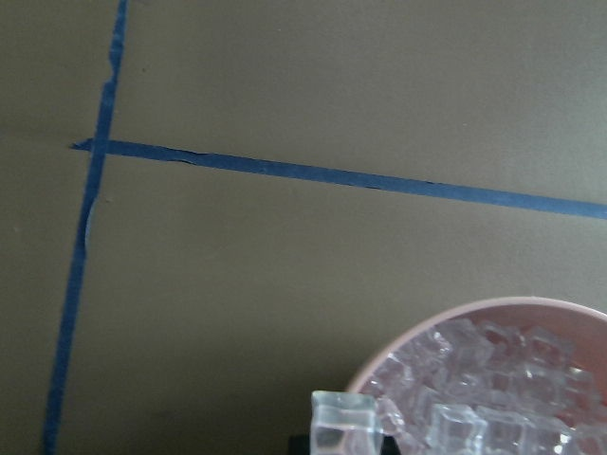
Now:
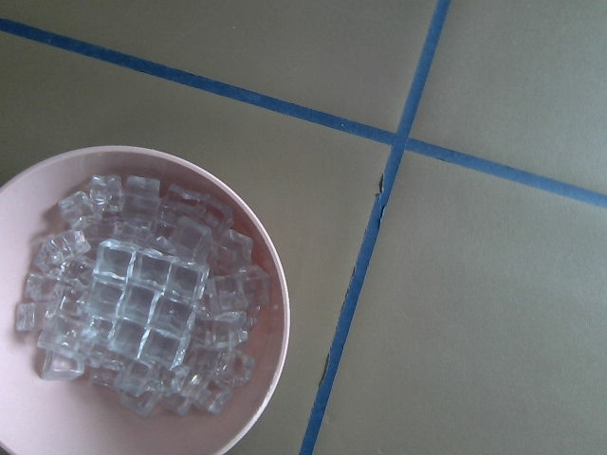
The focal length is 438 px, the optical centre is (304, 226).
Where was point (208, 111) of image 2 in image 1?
[463, 222]
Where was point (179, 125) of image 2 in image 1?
[435, 243]
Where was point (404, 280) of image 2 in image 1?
out of view
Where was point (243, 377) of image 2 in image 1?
out of view
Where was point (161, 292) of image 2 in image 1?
out of view
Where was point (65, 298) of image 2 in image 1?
out of view
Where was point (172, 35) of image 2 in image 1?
[408, 145]
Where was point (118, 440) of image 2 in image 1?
out of view
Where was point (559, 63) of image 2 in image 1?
out of view
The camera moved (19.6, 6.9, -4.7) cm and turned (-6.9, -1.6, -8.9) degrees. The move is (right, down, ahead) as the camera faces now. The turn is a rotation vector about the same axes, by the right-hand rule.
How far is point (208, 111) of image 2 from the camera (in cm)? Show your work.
Same point in image 1: (463, 222)
Lens distortion: small
With the camera's turn undone = (463, 222) rotated by (6.9, 1.6, 8.9) degrees = (481, 195)
Disparity in x = 481 - 208 = 273 px
Pixels from centre = 481 - 304 = 177 px
Depth = (focal length * move right - pixels from centre * move ahead) / disparity = (438 * 19.6 - 177 * (-4.7)) / 273 = (8584.8 - (-831.9)) / 273 = 9416.7 / 273 = 34.5 cm
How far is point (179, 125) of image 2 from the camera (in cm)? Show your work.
Same point in image 1: (435, 243)
Lens distortion: small
With the camera's turn undone = (435, 243) rotated by (6.9, 1.6, 8.9) degrees = (448, 212)
Disparity in x = 448 - 179 = 269 px
Pixels from centre = 448 - 304 = 144 px
Depth = (focal length * move right - pixels from centre * move ahead) / disparity = (438 * 19.6 - 144 * (-4.7)) / 269 = (8584.8 - (-676.8)) / 269 = 9261.6 / 269 = 34.4 cm
